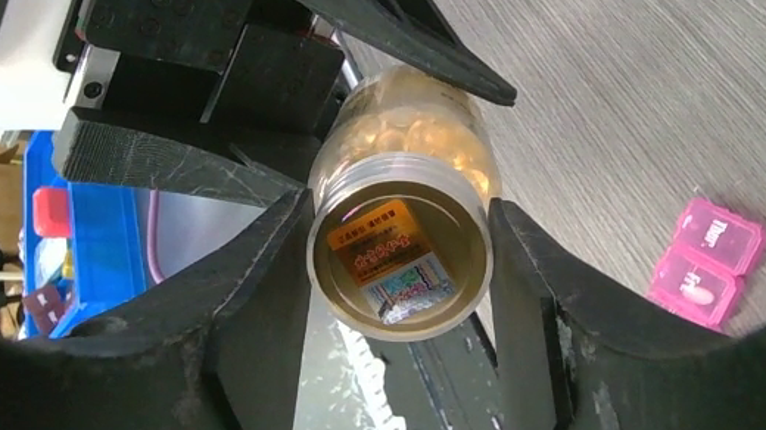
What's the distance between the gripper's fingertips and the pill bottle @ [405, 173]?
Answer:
Looks like 20 millimeters.
